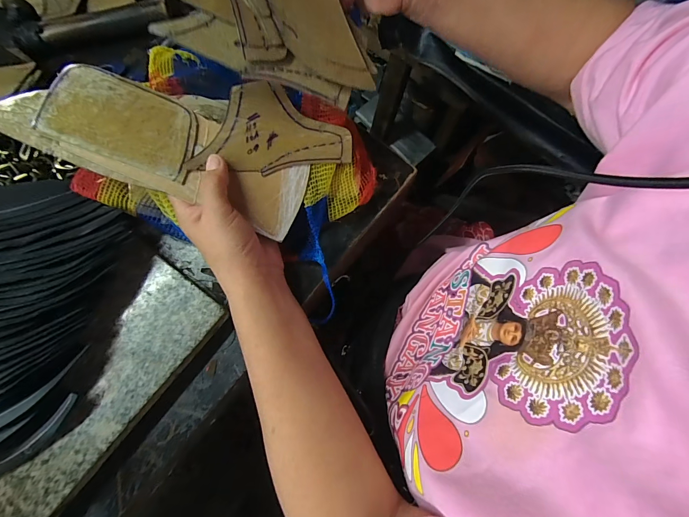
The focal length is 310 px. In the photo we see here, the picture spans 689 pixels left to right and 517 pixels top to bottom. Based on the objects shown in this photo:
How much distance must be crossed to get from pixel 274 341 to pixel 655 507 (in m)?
0.219

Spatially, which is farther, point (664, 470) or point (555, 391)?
point (555, 391)

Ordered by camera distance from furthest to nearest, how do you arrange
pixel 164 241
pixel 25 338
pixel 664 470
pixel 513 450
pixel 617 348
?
pixel 164 241 > pixel 25 338 > pixel 513 450 > pixel 617 348 > pixel 664 470

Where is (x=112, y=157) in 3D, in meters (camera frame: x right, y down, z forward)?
(-0.184, -0.080, 0.247)

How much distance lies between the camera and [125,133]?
0.822 ft

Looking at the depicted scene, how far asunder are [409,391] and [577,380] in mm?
138

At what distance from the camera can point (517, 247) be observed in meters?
0.272

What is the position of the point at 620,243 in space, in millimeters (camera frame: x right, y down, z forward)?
(176, -10, 199)

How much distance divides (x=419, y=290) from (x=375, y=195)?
0.417ft

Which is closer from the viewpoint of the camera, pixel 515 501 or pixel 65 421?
pixel 515 501

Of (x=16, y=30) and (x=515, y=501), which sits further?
(x=16, y=30)

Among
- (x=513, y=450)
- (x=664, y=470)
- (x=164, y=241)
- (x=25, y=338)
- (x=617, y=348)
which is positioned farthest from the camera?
(x=164, y=241)

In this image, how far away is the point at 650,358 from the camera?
0.456 ft

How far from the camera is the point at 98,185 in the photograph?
276mm

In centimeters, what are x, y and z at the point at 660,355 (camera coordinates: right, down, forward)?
(13.7, 4.2, 13.5)

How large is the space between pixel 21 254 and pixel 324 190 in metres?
0.245

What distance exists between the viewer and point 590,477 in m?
0.150

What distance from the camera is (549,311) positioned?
0.710 feet

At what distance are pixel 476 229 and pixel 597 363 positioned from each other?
0.337 m

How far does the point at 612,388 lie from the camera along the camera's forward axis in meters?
0.161

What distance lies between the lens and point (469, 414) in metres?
0.222

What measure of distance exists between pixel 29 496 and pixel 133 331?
0.429 ft

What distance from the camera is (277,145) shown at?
0.279 meters
